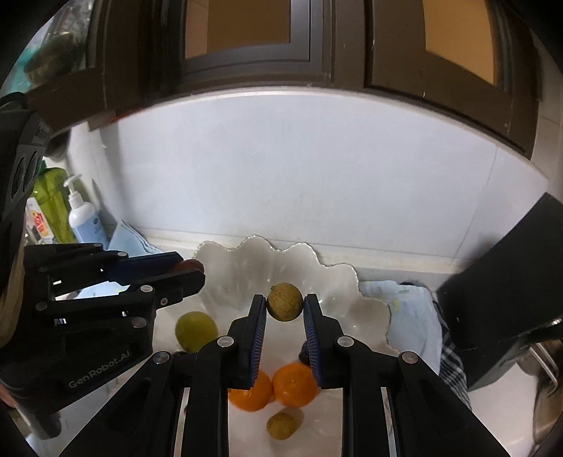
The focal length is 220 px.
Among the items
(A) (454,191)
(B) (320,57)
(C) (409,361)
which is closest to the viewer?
(C) (409,361)

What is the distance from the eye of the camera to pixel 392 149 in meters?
0.193

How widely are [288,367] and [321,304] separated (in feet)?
0.288

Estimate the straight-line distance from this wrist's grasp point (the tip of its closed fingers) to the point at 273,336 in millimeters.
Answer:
127

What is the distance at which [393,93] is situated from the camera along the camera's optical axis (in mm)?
201

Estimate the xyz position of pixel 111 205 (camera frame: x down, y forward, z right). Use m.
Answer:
(-0.066, 0.295, -0.313)

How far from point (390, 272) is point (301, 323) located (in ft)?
0.463

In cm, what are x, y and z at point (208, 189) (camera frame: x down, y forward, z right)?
(-6.6, 25.6, -9.6)

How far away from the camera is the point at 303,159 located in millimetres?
218

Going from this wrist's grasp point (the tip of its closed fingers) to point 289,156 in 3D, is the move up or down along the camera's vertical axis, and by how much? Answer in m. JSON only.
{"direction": "up", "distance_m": 0.127}

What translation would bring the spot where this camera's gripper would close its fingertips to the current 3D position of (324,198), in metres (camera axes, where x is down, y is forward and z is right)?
(-0.087, 0.114, 0.044)

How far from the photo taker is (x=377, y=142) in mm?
192

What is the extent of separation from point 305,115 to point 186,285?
184mm

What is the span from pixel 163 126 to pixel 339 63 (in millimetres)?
228

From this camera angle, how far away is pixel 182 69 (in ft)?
0.878

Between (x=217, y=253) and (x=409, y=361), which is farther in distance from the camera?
(x=217, y=253)

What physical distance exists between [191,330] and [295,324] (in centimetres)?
11.9

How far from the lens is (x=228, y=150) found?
0.221 meters

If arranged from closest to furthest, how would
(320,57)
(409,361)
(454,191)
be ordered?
1. (409,361)
2. (454,191)
3. (320,57)

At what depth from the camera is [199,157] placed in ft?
0.752

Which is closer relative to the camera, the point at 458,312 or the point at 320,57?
the point at 458,312

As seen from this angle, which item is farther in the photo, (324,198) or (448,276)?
(448,276)

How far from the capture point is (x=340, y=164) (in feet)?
0.705

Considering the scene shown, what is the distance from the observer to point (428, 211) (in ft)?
0.747

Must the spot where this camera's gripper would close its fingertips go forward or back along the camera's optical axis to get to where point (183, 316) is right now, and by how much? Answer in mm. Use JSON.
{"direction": "forward", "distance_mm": 72}

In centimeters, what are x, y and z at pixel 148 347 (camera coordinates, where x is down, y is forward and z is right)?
(4.3, 6.8, -5.6)

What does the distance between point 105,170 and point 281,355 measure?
0.380 metres
